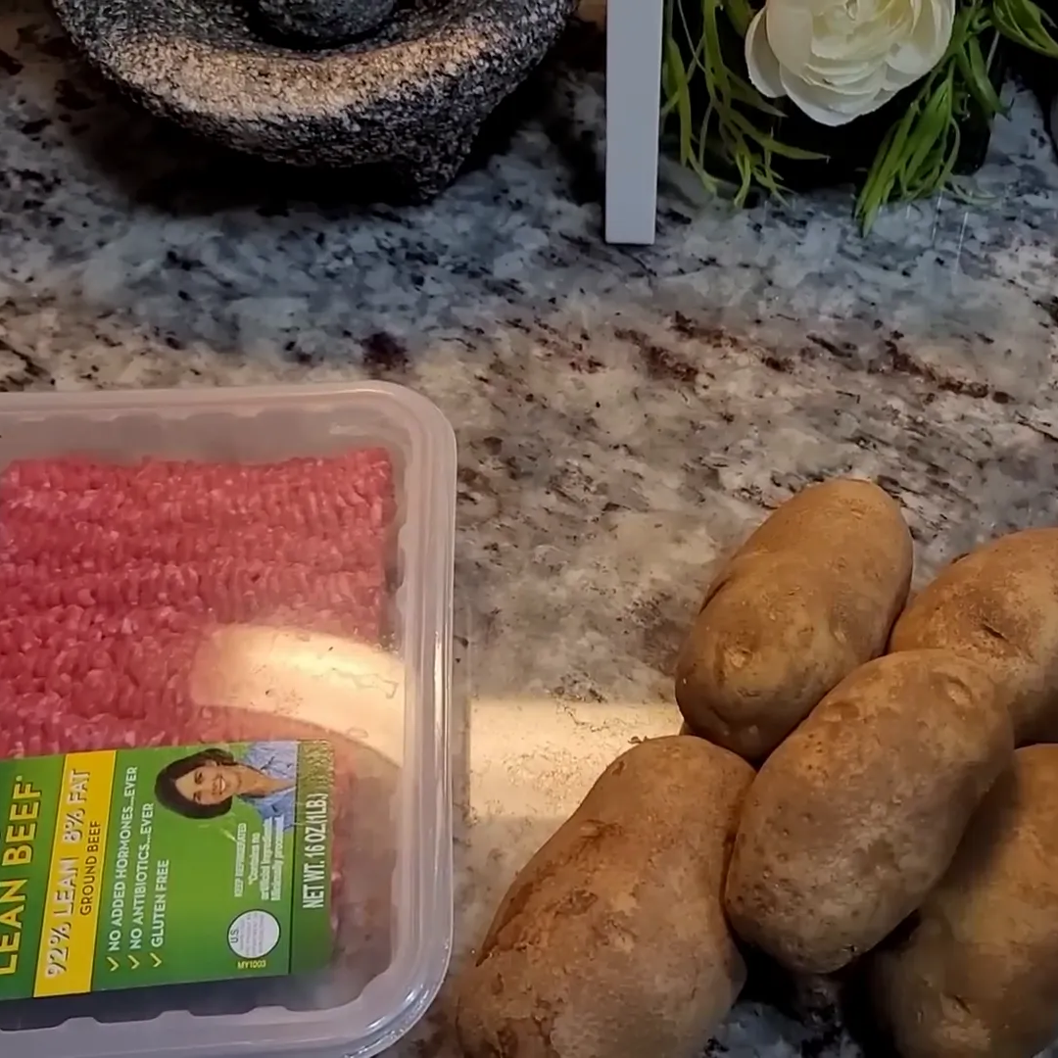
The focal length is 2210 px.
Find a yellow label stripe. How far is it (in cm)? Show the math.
Pixel: (74, 876)
Opposite edges: (60, 994), (92, 753)
Size in pixels = sqrt((92 - 60)^2 + (994 - 753)^2) = 243 px
Actual size: about 6.7 cm
Depth = focal length * actual size / size in pixels = 2210 * 6.7 / 243 = 60.9 cm
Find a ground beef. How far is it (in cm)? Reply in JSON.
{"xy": [154, 598], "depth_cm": 68.0}
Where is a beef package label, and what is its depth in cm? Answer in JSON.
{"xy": [115, 874], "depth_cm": 60.8}
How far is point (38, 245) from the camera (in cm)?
82.4
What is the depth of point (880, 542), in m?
0.64
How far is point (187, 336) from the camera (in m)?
0.79
